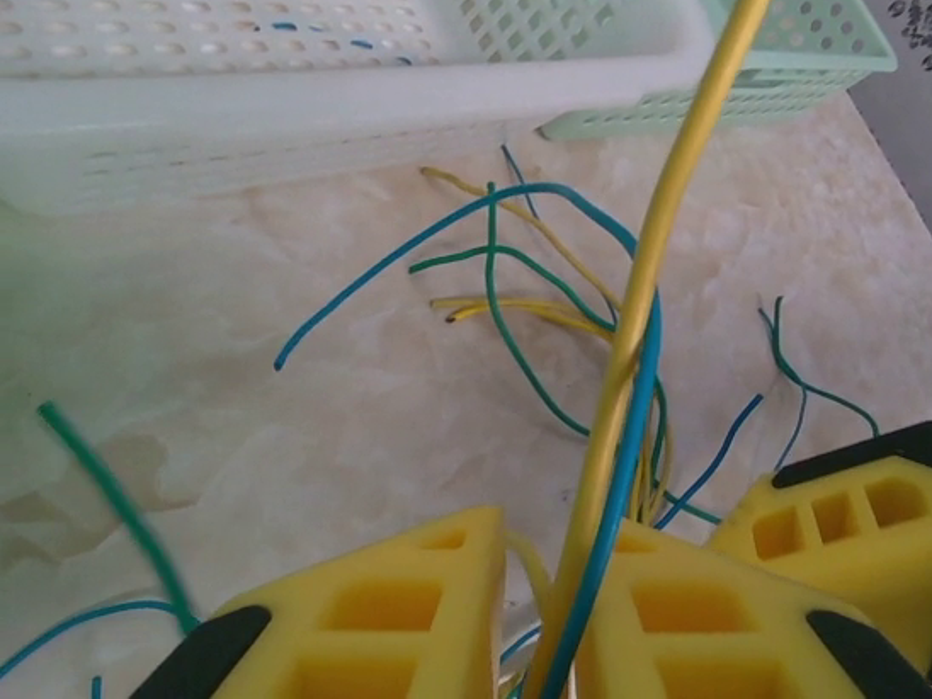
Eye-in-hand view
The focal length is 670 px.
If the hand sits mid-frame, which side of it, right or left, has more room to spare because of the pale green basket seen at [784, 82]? left
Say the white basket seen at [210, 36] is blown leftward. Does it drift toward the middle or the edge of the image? the edge
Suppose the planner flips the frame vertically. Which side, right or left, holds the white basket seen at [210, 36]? left
